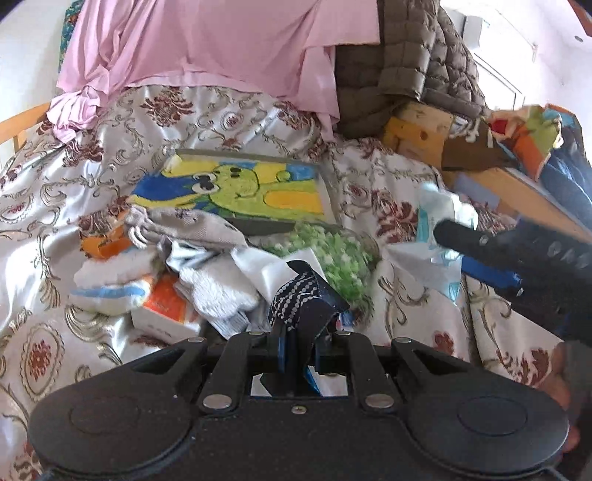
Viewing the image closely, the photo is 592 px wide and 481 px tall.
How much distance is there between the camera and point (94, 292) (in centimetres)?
23.0

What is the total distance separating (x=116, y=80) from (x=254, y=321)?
1.041 metres

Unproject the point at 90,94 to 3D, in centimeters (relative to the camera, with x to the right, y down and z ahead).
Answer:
(-72.7, -55.8, 62.5)

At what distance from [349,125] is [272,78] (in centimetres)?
40.7

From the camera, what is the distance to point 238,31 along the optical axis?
0.804 meters

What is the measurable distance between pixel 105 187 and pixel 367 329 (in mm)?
560

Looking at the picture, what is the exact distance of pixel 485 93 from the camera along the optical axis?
134.0 cm

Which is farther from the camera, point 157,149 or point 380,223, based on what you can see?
point 157,149

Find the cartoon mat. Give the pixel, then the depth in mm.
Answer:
[237, 188], 549 mm

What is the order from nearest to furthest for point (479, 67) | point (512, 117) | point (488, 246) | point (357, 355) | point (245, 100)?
point (357, 355)
point (488, 246)
point (512, 117)
point (245, 100)
point (479, 67)

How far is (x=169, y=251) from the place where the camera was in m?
0.263

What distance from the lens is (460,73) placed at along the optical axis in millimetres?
699

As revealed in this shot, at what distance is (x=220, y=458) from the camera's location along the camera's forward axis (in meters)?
0.041

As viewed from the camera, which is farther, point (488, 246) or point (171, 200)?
point (171, 200)

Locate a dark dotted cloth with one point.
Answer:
[299,295]

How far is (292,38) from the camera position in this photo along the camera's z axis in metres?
0.876

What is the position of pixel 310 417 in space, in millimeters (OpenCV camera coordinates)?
(2, 37, 55)

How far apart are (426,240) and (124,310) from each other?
0.273 meters

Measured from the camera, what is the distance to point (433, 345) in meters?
0.286
